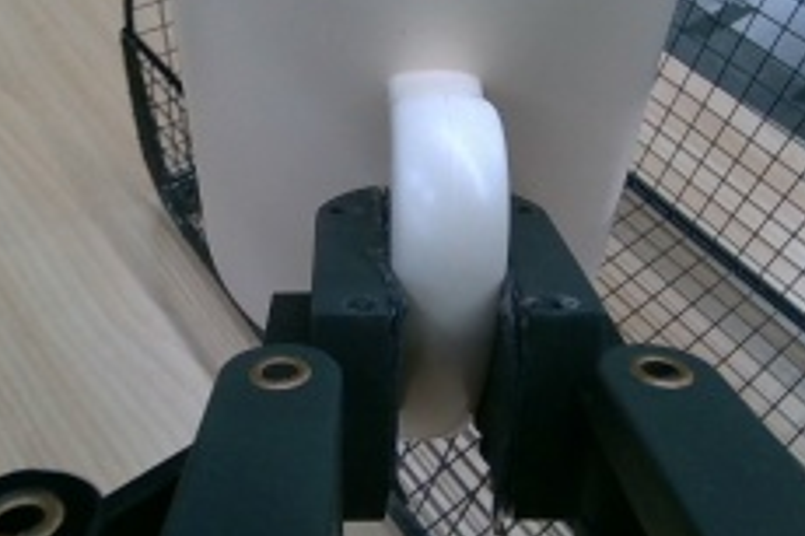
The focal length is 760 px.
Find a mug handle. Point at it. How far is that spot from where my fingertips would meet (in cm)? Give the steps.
Where the fingertips would meet: pixel (422, 250), depth ~ 11.2 cm
Mug handle: pixel (449, 152), depth ~ 7.8 cm
Forward = object depth - fingertip depth = 7.8 - 11.2 = -3.4 cm
Right of the fingertips ~ 0.0 cm
Down from the fingertips ~ -1.2 cm
Total distance = sqrt(forward**2 + right**2 + down**2) = sqrt((-3.4)**2 + 0.0**2 + (-1.2)**2) = 3.6 cm
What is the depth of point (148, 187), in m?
0.37
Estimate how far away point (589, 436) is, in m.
0.07
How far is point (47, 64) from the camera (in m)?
0.42
